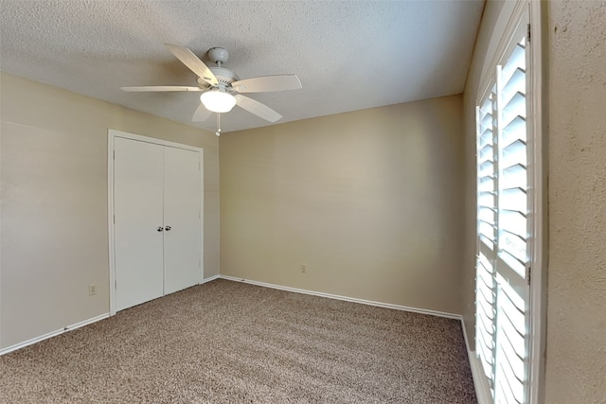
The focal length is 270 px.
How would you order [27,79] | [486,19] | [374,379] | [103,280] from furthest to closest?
1. [103,280]
2. [27,79]
3. [374,379]
4. [486,19]

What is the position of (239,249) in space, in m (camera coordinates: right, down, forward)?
(-1.01, 0.75, 4.25)

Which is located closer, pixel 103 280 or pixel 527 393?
pixel 527 393

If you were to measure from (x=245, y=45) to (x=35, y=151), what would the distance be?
2223 mm

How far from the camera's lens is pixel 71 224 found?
272 cm

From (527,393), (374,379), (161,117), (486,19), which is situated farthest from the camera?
(161,117)

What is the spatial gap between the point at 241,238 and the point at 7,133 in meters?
2.74

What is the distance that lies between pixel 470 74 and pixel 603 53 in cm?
204

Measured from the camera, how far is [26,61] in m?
2.09

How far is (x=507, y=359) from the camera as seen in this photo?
3.39 ft

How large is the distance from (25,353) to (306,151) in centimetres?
339

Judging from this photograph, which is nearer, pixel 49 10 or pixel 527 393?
pixel 527 393

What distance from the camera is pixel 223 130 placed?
4152 millimetres

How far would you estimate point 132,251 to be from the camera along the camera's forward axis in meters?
3.24

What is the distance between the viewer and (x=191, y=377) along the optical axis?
77.6 inches

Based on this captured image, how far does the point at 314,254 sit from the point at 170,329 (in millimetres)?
1847

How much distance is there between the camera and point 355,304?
3309 mm

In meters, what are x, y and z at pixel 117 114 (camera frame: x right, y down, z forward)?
(-2.13, -1.01, 3.09)

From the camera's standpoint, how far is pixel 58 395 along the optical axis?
1778 millimetres

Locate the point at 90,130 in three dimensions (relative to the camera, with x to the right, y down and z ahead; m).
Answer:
(-2.27, -0.77, 2.87)

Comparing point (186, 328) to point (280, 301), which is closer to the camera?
point (186, 328)

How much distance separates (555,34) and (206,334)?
118 inches

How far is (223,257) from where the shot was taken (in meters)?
4.40
